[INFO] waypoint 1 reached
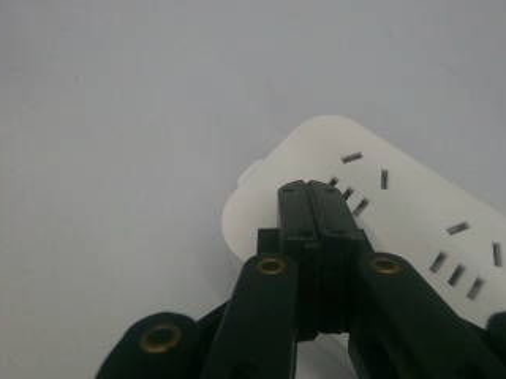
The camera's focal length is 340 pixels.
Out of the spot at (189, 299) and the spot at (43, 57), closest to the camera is the spot at (189, 299).
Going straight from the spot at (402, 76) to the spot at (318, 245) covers 14.2 cm.
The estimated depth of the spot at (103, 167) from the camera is 16.2 cm.
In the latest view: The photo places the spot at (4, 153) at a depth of 16.9 cm.
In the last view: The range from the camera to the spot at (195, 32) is 19.9 cm.
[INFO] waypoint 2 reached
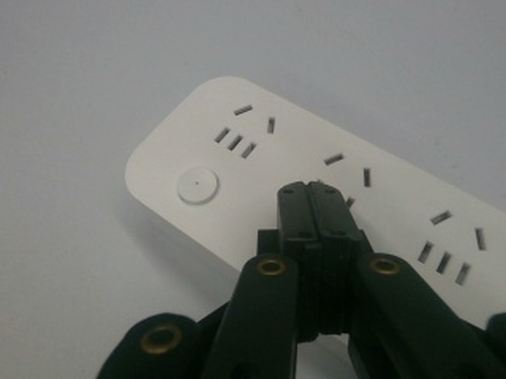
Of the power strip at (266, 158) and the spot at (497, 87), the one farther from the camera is the spot at (497, 87).
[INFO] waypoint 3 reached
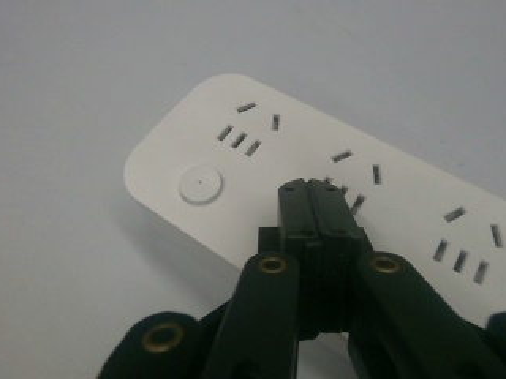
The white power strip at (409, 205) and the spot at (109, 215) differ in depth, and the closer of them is the white power strip at (409, 205).
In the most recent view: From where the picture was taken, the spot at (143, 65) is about 19.2 cm away.
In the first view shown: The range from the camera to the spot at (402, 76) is 17.7 cm.
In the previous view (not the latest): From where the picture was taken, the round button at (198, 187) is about 12.3 cm away.
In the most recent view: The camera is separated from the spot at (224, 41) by 19.9 cm.
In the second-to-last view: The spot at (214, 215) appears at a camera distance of 11.9 cm.
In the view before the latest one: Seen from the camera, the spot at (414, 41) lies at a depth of 19.3 cm.
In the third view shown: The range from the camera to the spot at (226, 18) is 20.9 cm.
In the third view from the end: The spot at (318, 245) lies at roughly 7.3 cm from the camera.
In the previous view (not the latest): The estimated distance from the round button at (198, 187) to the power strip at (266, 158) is 2.7 cm.
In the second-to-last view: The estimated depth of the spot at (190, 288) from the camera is 13.9 cm.
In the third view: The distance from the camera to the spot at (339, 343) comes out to 9.8 cm.
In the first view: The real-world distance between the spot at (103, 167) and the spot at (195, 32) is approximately 9.6 cm.
